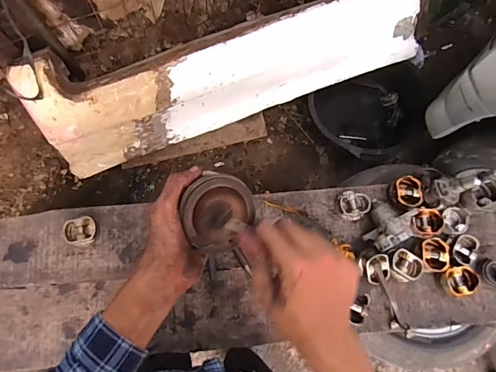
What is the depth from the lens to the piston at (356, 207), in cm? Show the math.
Edges: (337, 205), (371, 205)
Actual size across the view ≈ 8.4 cm
Size in the image = 371 - 337 = 34 px
Focal length ≈ 370 px
Distance from the camera = focal length × actual size / size in the image = 370 × 8.4 / 34 = 91.4 cm
